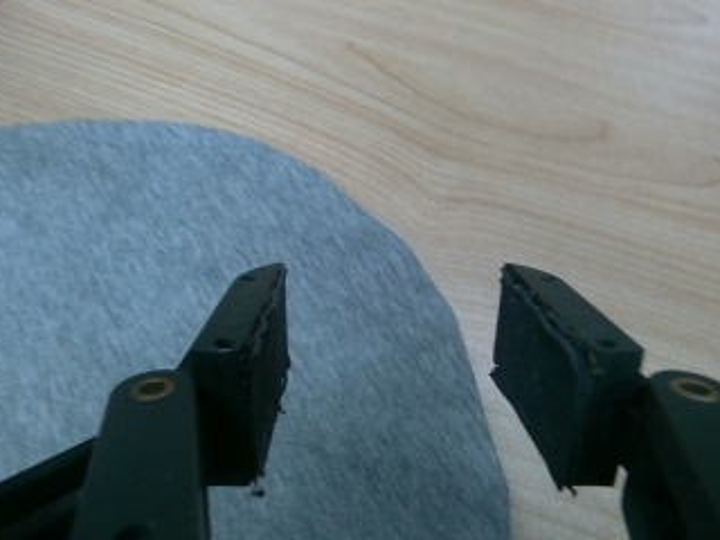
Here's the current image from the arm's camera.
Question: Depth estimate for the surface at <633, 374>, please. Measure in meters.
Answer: 0.069 m

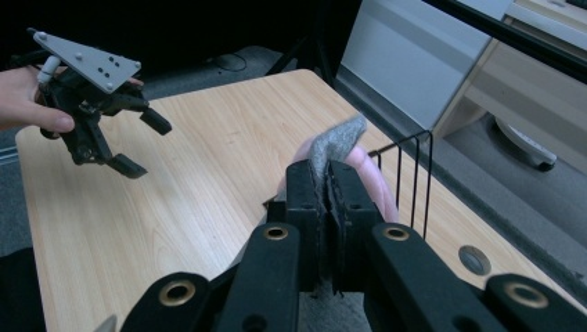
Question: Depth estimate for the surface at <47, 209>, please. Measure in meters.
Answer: 0.397 m

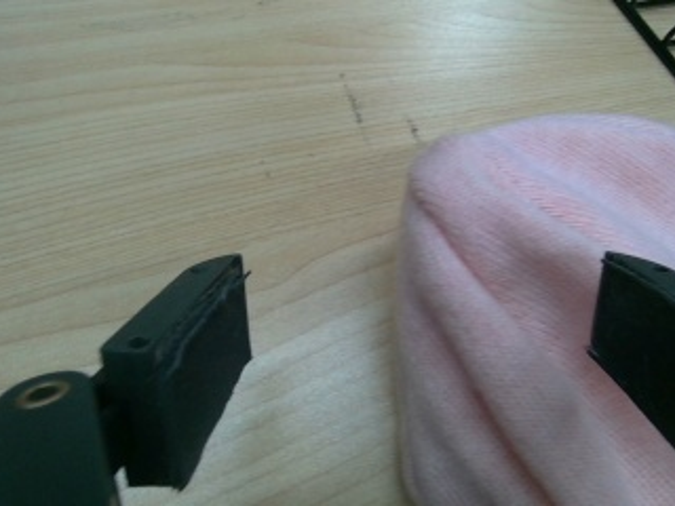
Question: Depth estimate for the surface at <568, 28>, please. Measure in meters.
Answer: 0.227 m

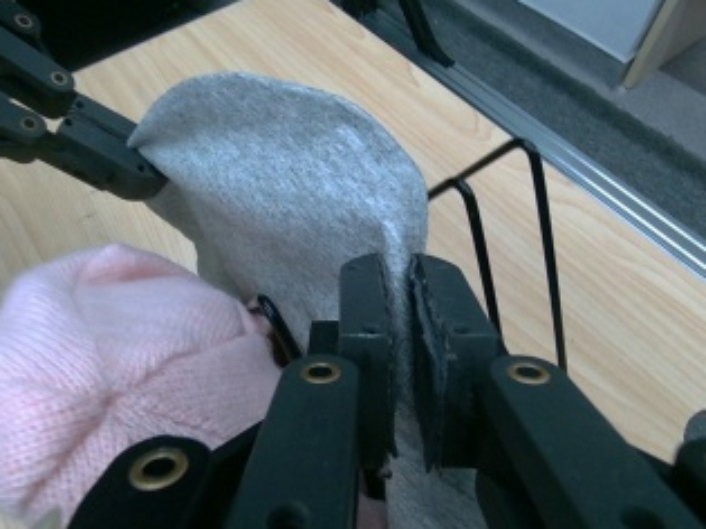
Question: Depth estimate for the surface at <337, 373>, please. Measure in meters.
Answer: 0.070 m

